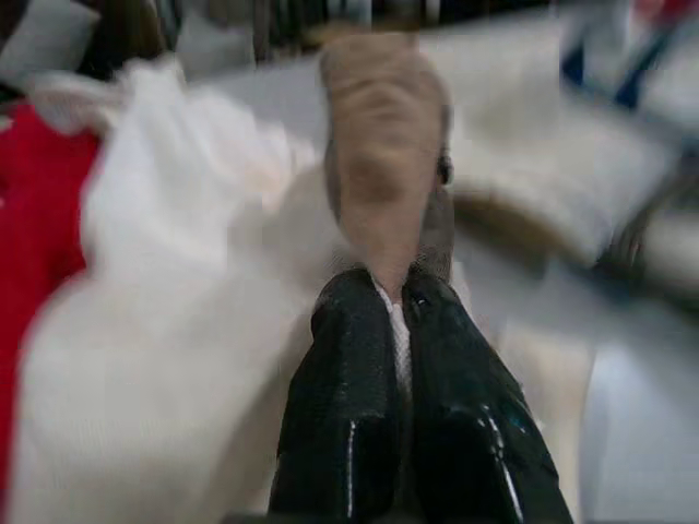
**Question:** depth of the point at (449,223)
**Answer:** Roughly 4.3 inches.

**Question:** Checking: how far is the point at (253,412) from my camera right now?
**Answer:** Roughly 3.5 inches.

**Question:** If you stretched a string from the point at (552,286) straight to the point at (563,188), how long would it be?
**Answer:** Roughly 1.9 inches.

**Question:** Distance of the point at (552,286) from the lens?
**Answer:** Roughly 8.4 inches.

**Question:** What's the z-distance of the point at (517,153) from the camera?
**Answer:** Roughly 9.2 inches.

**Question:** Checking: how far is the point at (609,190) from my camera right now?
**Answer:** Roughly 7.6 inches.

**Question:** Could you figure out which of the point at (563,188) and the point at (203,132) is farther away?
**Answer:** The point at (203,132).

